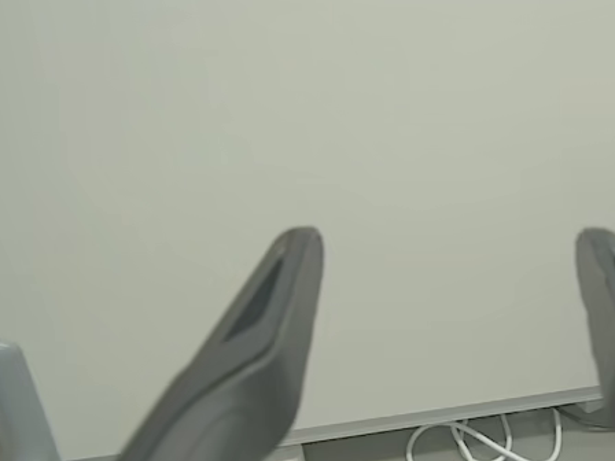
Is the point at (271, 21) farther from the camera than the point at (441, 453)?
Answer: No.
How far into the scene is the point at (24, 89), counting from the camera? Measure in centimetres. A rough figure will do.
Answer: Roughly 69 centimeters.
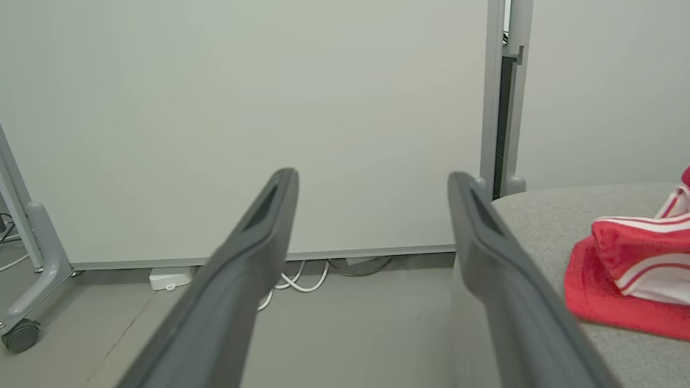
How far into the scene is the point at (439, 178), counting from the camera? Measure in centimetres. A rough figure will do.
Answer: Roughly 77 centimeters.
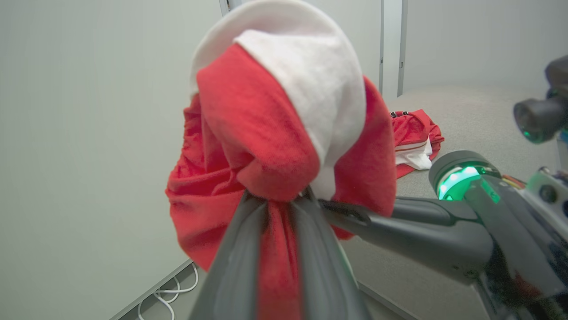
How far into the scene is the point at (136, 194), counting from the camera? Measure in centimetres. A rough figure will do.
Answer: Roughly 55 centimeters.
